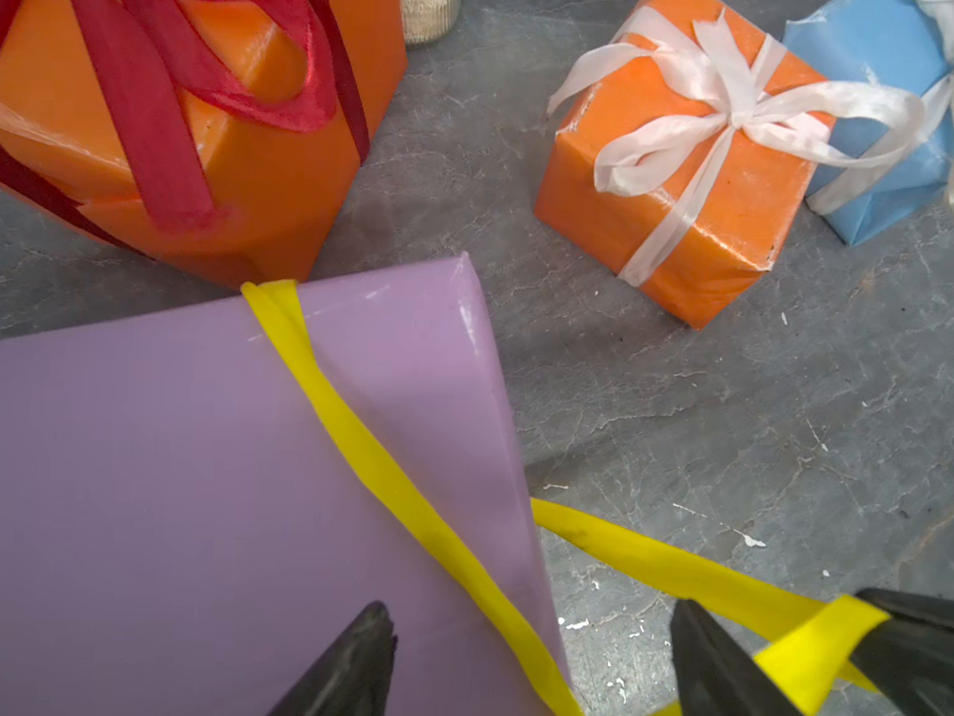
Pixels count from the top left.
hand move to the light-blue box at x=865, y=40 = right by 20.9 centimetres, up by 14.7 centimetres and forward by 25.9 centimetres
fingertips → the white bow at x=706, y=74 = 25.9 centimetres
the yellow ribbon at x=815, y=631 offset left or right of the gripper = right by 6.5 centimetres
the smaller orange cube at x=728, y=251 sideways distance from gripper = right by 10.3 centimetres
remaining stroke from fingertips to the smaller orange cube at x=728, y=251 = 16.0 centimetres
the yellow ribbon at x=815, y=631 depth value = 9.5 centimetres
